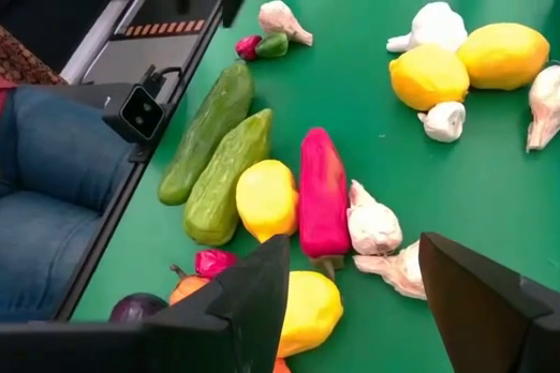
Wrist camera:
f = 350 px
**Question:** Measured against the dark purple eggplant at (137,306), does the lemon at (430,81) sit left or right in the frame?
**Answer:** right

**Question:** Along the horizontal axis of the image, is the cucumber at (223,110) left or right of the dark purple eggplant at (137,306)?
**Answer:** right

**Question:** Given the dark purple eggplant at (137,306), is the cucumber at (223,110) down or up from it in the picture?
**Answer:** up

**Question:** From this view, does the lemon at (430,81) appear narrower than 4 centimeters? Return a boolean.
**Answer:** false

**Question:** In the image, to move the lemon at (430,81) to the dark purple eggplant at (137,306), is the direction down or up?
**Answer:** down

